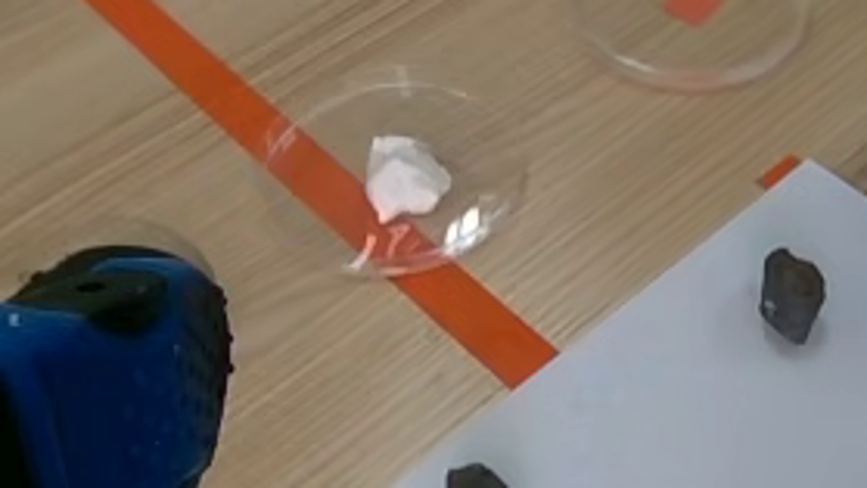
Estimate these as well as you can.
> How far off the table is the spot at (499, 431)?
It's 0.0 cm up.
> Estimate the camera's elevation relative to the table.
It's 30.8 cm up.
